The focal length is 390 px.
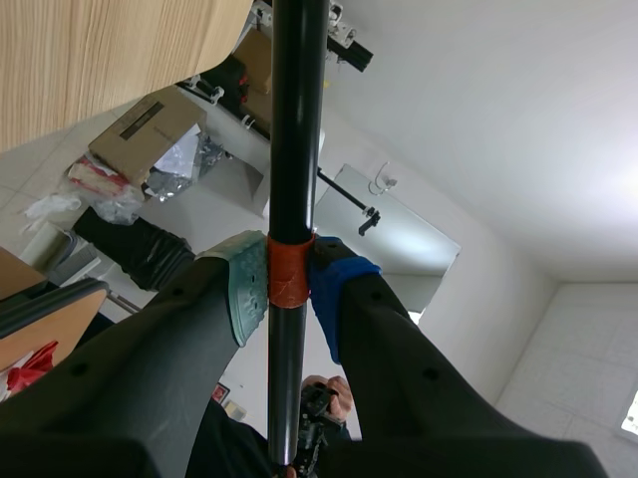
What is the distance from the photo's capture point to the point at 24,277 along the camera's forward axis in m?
0.528

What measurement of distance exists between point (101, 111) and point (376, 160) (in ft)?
7.375

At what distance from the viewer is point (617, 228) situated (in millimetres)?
1757

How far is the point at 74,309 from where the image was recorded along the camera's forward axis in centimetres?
47.2

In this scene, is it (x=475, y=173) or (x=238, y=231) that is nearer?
(x=475, y=173)

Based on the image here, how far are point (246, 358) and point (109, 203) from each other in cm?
111.6

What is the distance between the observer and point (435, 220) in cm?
247.8

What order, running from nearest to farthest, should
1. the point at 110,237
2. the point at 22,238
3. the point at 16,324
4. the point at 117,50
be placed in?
the point at 117,50
the point at 16,324
the point at 22,238
the point at 110,237

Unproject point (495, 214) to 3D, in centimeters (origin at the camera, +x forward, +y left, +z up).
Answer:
(231.2, -101.6, 13.3)

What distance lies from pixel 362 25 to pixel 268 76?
56.1 centimetres

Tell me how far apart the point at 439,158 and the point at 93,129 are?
5.554 ft

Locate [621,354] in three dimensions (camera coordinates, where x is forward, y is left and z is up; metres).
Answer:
(1.842, -1.420, -0.562)

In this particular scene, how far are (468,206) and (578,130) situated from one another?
1.041 metres

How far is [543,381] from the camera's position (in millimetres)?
2191

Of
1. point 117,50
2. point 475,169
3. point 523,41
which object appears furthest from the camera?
point 475,169

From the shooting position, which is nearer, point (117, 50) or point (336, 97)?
point (117, 50)

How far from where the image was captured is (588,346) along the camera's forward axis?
2.046 metres

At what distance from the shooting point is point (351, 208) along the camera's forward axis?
241.6 centimetres

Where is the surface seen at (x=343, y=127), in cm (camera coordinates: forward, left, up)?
(244.3, -11.5, 68.2)

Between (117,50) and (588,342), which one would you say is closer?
(117,50)

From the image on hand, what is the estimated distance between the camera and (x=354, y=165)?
2438 millimetres

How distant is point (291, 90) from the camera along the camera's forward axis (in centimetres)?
9.7

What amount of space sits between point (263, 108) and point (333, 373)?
62.46 inches
